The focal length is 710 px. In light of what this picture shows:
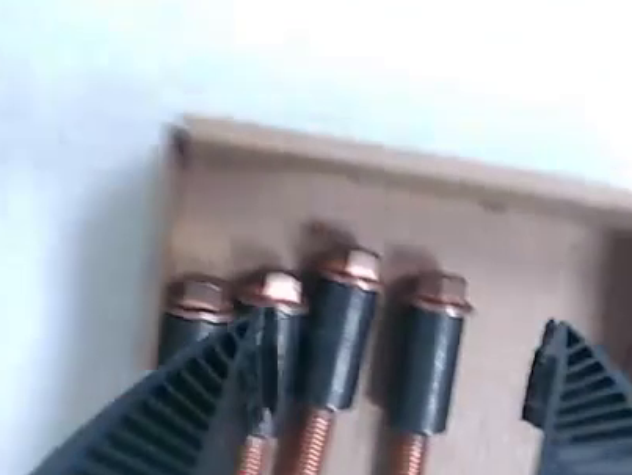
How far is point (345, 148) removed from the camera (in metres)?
0.14

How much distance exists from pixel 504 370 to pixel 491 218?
47mm

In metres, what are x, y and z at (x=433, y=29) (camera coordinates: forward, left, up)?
(0.199, -0.033, 0.059)

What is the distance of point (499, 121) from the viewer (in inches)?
8.11

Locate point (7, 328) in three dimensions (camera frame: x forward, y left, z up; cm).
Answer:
(18.8, 8.1, -2.4)

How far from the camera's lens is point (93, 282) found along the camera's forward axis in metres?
0.19

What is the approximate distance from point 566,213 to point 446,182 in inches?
1.99

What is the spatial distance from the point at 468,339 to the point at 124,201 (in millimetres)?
107

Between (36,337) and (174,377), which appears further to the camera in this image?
(36,337)

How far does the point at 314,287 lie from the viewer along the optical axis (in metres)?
0.19

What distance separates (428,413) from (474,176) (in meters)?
0.08

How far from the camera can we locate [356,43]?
0.20m

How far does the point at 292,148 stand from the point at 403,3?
0.262 feet

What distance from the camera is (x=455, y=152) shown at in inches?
8.04

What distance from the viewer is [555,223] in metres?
0.21

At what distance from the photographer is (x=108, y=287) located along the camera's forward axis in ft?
0.63

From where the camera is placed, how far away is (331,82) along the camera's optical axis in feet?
0.64

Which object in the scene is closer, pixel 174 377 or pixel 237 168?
pixel 174 377

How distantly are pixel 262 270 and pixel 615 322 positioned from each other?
0.11 m

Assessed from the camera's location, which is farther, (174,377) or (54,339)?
(54,339)

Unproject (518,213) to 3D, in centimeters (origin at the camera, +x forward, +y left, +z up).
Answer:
(20.7, -5.9, 0.7)
